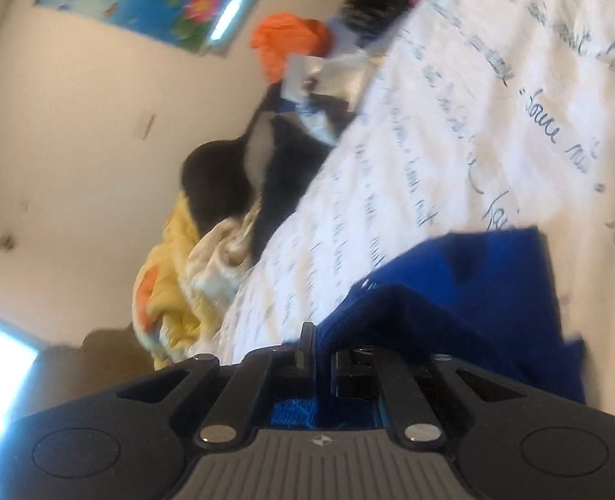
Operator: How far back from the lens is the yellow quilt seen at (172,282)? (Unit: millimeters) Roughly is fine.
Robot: 1008 millimetres
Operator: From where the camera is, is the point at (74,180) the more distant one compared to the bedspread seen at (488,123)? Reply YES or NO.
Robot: YES
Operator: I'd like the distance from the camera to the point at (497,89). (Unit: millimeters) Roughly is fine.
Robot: 228 millimetres
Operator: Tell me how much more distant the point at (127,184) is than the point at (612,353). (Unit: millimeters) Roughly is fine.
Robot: 1959 millimetres
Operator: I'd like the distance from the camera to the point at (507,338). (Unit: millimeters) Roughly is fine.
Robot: 156 millimetres
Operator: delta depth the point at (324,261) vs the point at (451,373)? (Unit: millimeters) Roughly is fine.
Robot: 362 millimetres
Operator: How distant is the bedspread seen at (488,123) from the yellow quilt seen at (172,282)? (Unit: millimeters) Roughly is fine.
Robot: 974 millimetres
